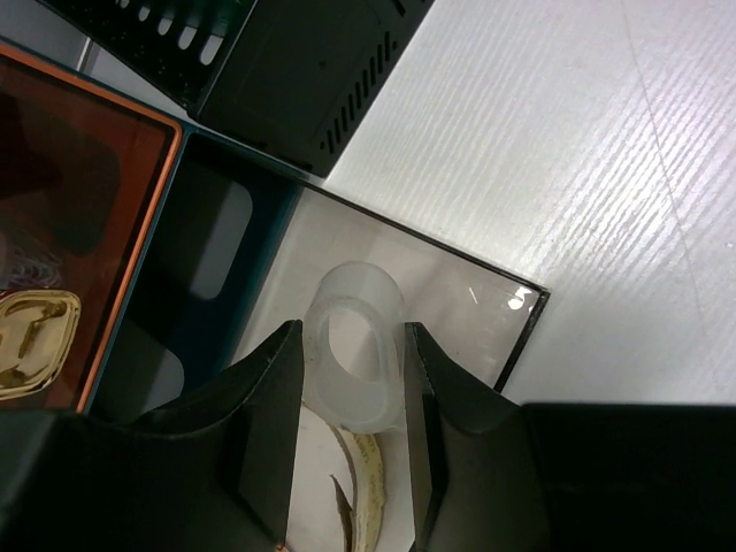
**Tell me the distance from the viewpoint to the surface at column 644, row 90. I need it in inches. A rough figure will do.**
7 inches.

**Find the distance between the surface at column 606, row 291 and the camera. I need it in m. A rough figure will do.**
0.18 meters.

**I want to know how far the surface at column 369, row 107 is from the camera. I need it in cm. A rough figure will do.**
22 centimeters.

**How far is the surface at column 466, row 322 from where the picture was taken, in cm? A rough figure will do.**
20 centimeters.

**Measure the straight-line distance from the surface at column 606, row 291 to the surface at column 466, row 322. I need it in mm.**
58 millimeters.

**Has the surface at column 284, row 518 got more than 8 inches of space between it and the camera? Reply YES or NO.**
NO.

